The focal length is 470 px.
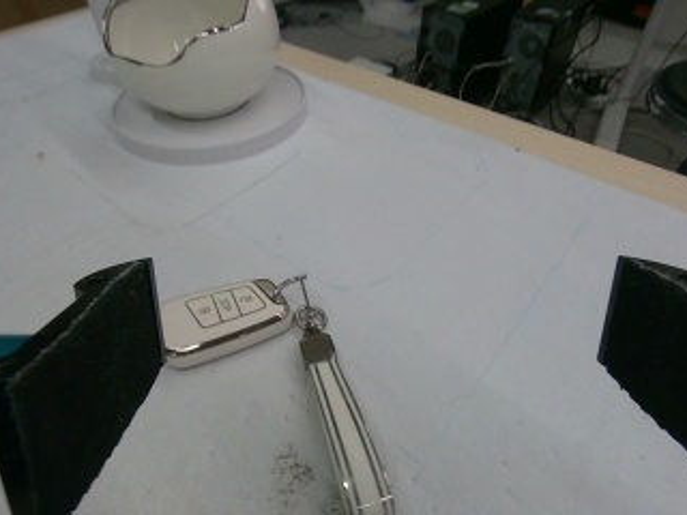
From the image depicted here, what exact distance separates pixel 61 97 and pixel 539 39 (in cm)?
147.2

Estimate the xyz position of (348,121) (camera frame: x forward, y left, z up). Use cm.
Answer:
(40.2, -0.4, 11.7)

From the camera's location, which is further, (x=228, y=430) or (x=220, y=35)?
(x=220, y=35)

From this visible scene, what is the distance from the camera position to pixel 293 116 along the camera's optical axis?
38.2cm

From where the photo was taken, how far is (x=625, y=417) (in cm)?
21.1

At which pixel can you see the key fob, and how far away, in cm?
(224, 320), 23.3 cm

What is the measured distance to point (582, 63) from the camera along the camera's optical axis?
1.895 m

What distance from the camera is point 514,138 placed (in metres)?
0.405

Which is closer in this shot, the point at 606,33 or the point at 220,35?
the point at 220,35

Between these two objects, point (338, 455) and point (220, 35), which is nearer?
point (338, 455)

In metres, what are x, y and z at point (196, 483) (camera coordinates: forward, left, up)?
(0.191, 0.061, -0.094)

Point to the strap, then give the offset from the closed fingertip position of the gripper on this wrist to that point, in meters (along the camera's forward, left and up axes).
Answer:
[344, 421], offset (0.084, 0.005, -0.063)

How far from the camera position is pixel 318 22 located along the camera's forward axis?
254.1 cm

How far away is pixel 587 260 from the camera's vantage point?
11.04 inches

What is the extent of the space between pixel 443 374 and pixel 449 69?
1503 millimetres

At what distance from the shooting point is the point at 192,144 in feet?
1.154

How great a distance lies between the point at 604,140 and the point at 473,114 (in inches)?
49.94

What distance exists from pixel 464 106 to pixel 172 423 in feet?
1.264

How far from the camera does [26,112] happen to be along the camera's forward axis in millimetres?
423
